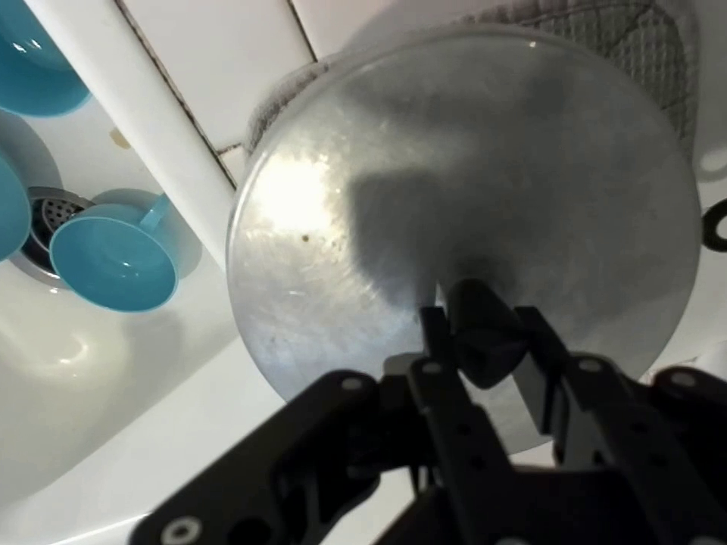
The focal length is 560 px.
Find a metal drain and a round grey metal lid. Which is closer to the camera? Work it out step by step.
Metal drain: at (57, 205), depth ≈ 46.2 cm
Round grey metal lid: at (472, 157), depth ≈ 15.6 cm
Compare the depths: 15.6 < 46.2
Answer: round grey metal lid
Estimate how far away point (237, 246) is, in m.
0.17
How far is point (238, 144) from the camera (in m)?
0.23
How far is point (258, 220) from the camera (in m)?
0.16
